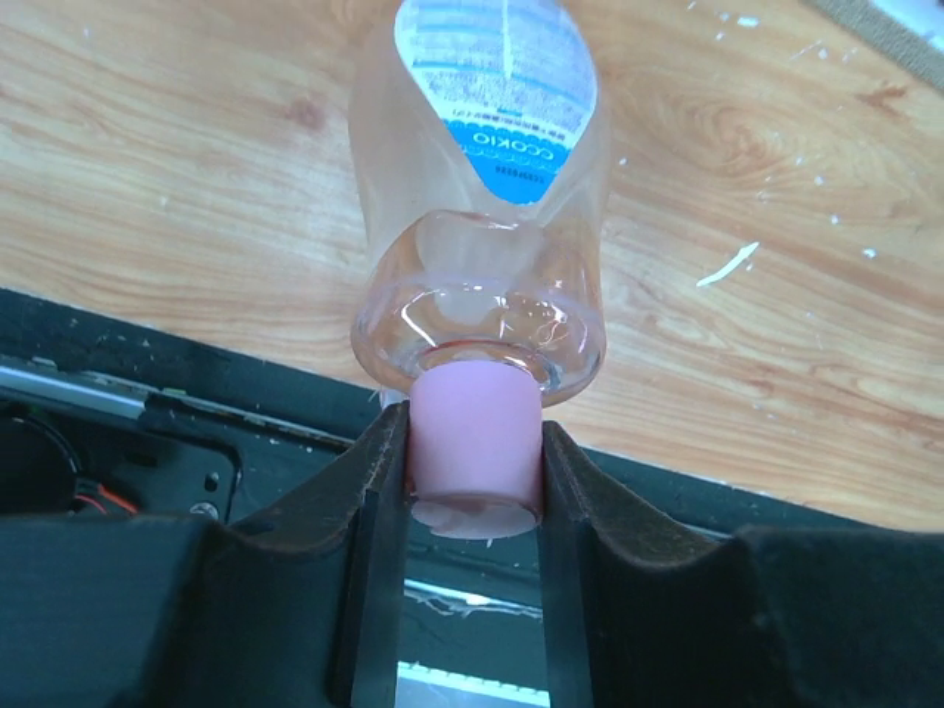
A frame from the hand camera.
**Question:** What width must the gripper clear to close on the pink cap? (in cm) Format: JSON
**Answer:** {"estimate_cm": 2.8}

**Question:** Checking: how far is the pink-cap bottle from my camera right now? (in cm) Format: JSON
**Answer:** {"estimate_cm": 14.8}

**Question:** Could you estimate how far the pink cap is from the camera? (in cm) Format: JSON
**Answer:** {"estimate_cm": 11.7}

